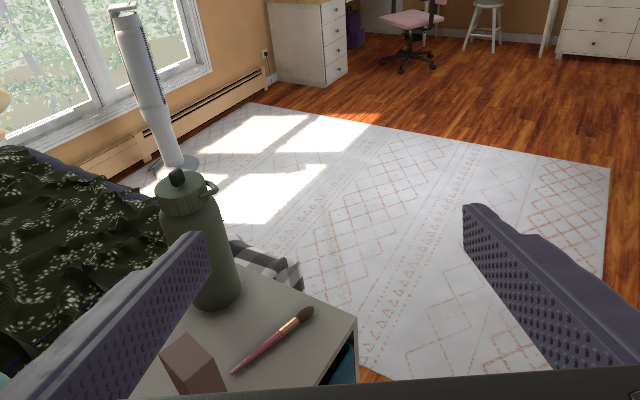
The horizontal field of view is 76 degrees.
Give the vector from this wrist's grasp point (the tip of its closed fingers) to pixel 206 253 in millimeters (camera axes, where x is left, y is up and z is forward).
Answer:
(64, -7, 2)

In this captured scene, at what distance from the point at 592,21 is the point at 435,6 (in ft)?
4.46

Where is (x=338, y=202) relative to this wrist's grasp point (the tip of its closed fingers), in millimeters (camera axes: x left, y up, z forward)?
(-102, 5, 2181)

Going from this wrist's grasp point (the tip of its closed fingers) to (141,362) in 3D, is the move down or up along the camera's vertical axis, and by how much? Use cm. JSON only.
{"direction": "down", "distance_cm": 3.5}

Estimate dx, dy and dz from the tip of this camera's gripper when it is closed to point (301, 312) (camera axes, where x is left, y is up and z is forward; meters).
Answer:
(0.035, -0.157, 0.438)

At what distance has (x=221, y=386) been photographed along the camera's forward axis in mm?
487

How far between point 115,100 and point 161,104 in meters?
0.47

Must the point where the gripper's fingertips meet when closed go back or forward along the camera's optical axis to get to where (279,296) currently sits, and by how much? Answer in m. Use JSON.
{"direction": "forward", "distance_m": 0.485}

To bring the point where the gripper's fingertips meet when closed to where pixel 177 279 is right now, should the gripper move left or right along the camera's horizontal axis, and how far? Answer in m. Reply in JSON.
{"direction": "left", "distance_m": 0.066}

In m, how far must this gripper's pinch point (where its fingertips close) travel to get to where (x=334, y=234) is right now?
1.97

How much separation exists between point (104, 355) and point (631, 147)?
127.95 inches

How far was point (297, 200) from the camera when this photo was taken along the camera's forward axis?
2436 millimetres

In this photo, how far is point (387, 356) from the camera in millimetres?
1582

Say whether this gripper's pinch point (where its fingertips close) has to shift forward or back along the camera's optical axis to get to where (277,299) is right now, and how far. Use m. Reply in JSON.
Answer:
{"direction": "forward", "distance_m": 0.480}

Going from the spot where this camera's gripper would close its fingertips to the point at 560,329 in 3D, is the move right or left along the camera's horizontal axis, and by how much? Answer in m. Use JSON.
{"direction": "right", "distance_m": 0.059}

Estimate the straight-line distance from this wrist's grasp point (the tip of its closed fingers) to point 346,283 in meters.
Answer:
1.73

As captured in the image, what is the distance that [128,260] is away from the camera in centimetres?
109.0

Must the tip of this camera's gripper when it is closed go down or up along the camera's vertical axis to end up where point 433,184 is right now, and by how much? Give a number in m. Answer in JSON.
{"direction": "up", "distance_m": 0.113}

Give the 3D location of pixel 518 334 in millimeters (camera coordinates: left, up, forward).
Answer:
(-781, -529, 1612)

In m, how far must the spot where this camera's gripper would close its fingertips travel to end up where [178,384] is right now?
0.37
